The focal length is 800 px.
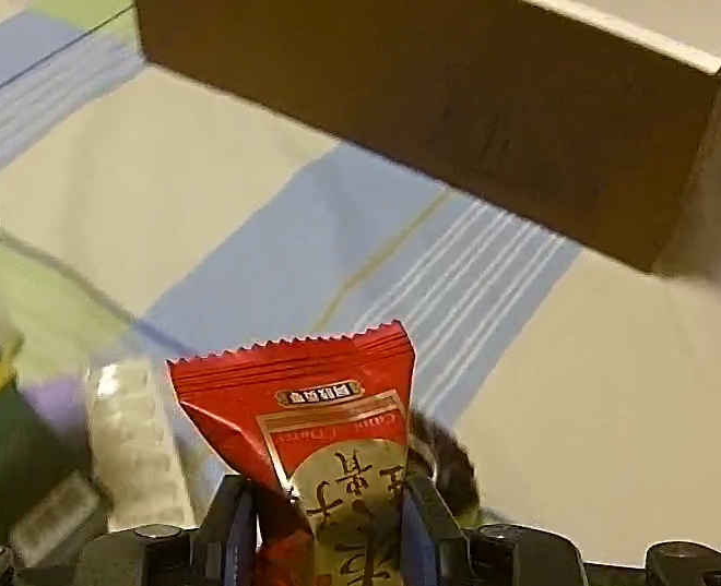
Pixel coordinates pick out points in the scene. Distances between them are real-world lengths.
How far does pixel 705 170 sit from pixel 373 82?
201 millimetres

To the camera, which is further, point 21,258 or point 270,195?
point 270,195

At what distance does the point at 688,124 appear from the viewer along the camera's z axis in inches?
12.65

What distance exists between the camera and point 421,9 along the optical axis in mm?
360

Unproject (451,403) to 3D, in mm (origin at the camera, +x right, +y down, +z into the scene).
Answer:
(38, 45, 333)

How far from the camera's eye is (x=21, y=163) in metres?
0.431

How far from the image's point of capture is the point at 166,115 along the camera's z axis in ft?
1.512

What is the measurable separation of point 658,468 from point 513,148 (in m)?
0.165

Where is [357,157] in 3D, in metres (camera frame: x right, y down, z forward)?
(-0.001, -0.073, 0.439)

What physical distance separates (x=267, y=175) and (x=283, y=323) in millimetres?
102

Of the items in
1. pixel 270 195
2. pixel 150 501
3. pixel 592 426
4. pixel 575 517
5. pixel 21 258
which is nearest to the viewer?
pixel 150 501

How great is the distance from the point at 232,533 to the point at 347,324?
9.87 inches

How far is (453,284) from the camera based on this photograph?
0.379m

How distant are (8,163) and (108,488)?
25.4 cm

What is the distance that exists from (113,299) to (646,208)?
0.821ft

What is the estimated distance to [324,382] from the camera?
144mm

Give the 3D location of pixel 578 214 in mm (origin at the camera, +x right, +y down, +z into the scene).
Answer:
(106, -38, 388)

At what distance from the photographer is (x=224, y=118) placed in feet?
1.510

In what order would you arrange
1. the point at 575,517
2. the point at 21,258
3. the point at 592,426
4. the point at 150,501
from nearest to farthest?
the point at 150,501
the point at 575,517
the point at 592,426
the point at 21,258

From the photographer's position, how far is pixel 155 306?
36.3cm

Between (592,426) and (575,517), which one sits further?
(592,426)

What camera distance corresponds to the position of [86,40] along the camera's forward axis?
51.8cm

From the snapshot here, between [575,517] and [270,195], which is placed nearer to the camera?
[575,517]
